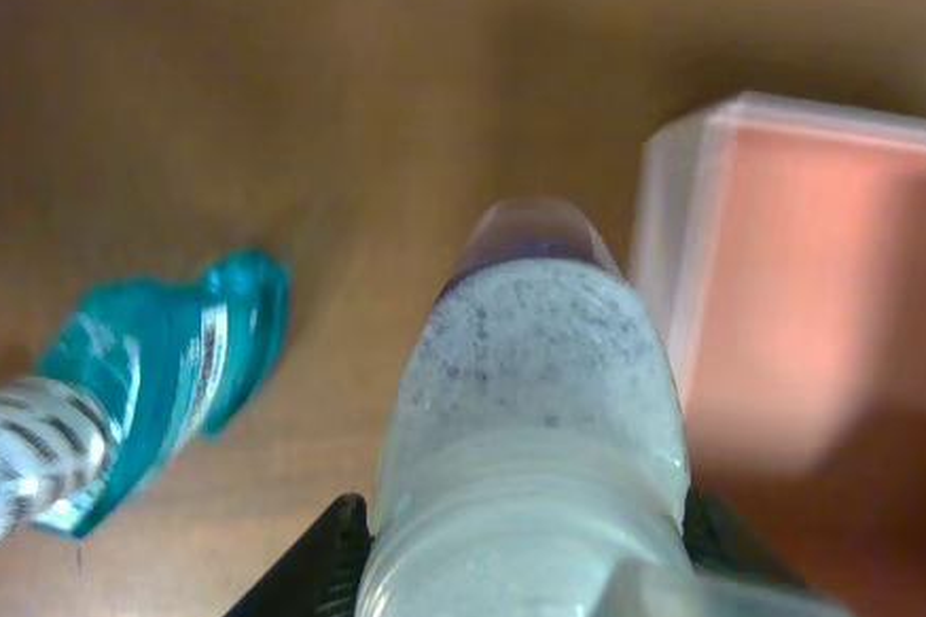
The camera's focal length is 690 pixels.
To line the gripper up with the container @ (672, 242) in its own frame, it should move 0.055m right and 0.033m down.
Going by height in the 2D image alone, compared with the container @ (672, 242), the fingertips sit lower.
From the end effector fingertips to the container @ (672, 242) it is 0.197m.
